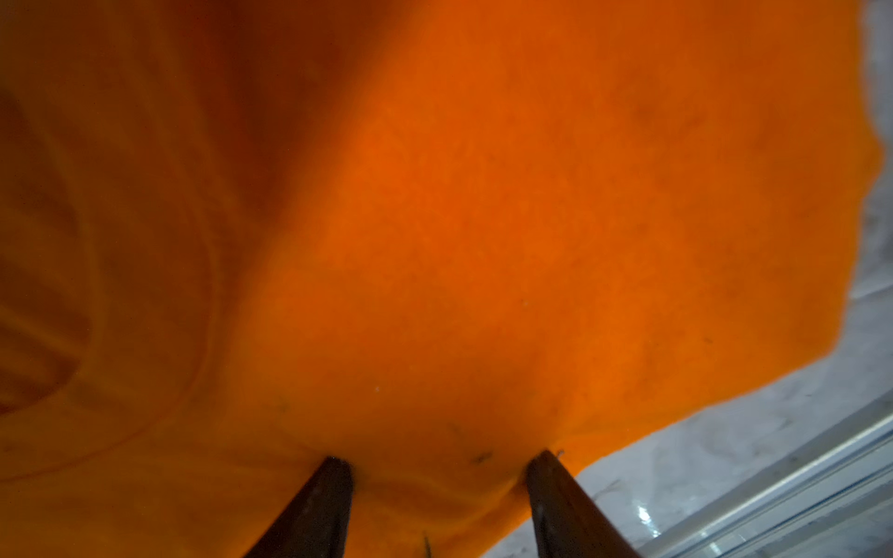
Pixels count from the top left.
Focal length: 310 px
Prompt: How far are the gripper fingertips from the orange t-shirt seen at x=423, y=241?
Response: 6.8 cm

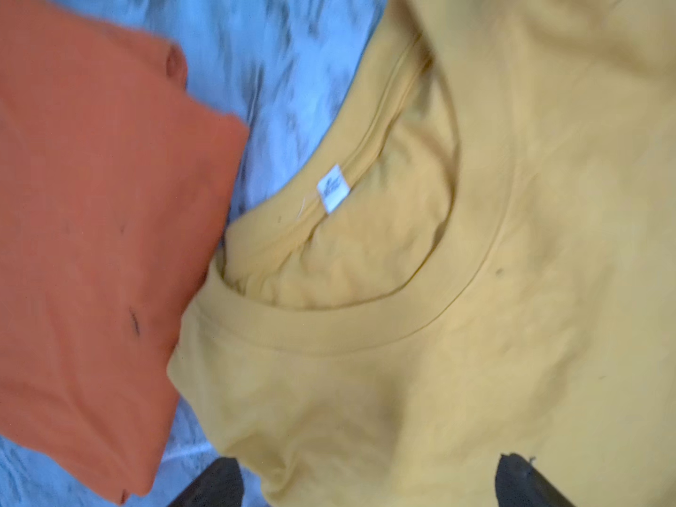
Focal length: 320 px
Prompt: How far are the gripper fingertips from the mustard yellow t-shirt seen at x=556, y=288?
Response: 9.4 cm

